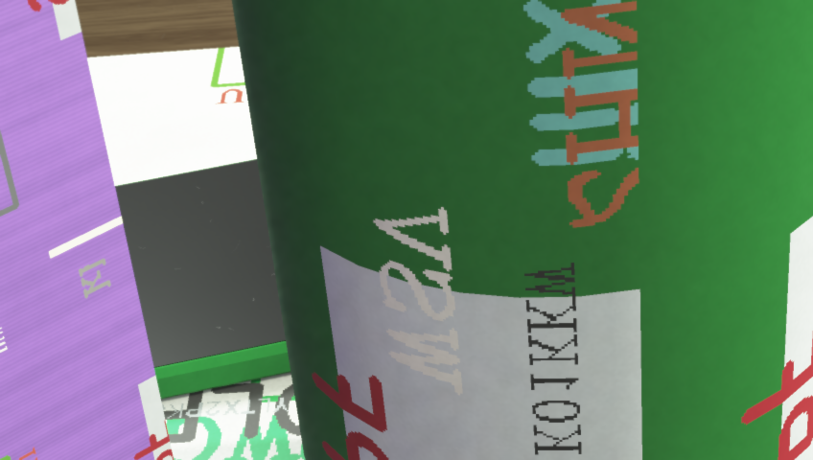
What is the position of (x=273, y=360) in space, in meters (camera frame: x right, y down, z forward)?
(-0.028, 0.027, 0.360)

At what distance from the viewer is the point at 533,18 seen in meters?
0.197

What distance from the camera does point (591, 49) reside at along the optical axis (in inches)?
7.83

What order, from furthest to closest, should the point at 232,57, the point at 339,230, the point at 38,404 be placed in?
the point at 232,57 → the point at 339,230 → the point at 38,404

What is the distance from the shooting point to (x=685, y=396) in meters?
0.231

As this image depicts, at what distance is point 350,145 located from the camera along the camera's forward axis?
21.7 centimetres

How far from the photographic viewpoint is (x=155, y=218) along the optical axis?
403 millimetres

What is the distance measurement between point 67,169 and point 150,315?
0.182m

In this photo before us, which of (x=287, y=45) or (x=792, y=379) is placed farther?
(x=792, y=379)

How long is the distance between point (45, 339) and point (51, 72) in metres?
0.033

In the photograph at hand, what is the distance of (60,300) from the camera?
0.650 feet

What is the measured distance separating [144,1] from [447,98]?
185.9 cm

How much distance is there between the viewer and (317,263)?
0.774 ft

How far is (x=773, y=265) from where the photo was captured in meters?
0.227

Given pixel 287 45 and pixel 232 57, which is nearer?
pixel 287 45

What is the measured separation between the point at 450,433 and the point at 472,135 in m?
0.049

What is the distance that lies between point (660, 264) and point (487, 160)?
1.06 inches

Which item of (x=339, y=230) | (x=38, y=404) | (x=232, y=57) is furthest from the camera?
(x=232, y=57)

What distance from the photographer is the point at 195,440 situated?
34.9cm

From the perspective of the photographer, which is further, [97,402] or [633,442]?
[633,442]

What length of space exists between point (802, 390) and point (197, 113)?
0.808 ft

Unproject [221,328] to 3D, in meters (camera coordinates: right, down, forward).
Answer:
(-0.039, 0.021, 0.365)

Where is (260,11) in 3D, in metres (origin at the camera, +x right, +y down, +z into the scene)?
(-0.019, -0.028, 0.220)
